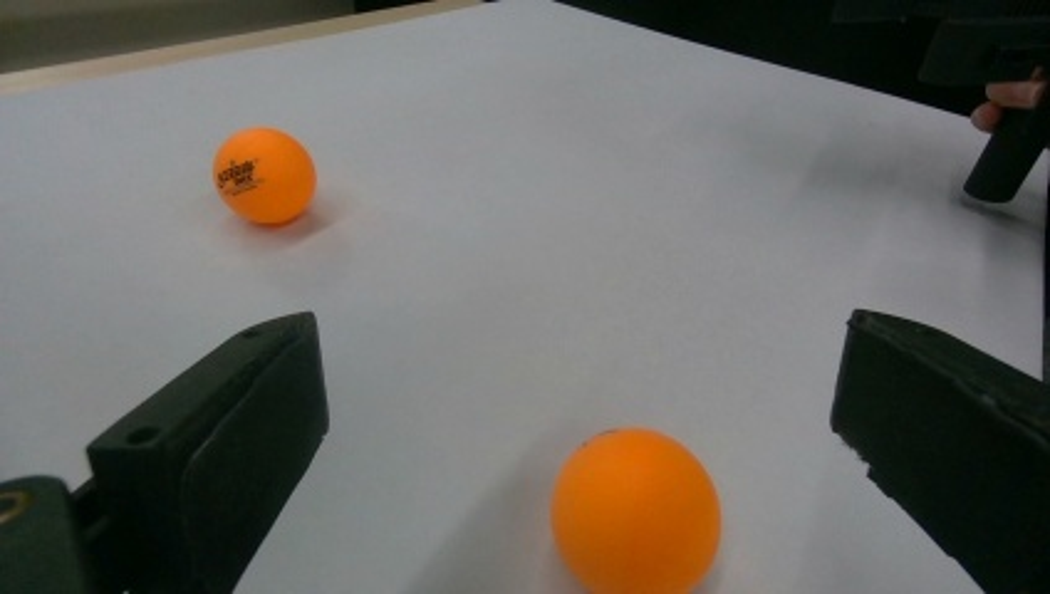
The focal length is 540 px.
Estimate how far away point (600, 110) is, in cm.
37.2
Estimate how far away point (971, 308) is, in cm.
24.4
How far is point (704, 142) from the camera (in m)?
0.350
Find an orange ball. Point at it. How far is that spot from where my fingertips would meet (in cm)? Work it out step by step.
Where the fingertips would meet: pixel (571, 332), depth ≈ 11.4 cm
Orange ball: pixel (635, 516), depth ≈ 11.5 cm
Forward = object depth - fingertip depth = 11.5 - 11.4 = 0.1 cm
Right of the fingertips ≈ 1.4 cm
Down from the fingertips ≈ 3.9 cm
Straight-line distance = sqrt(forward^2 + right^2 + down^2) = sqrt(0.1^2 + 1.4^2 + 3.9^2) = 4.1 cm
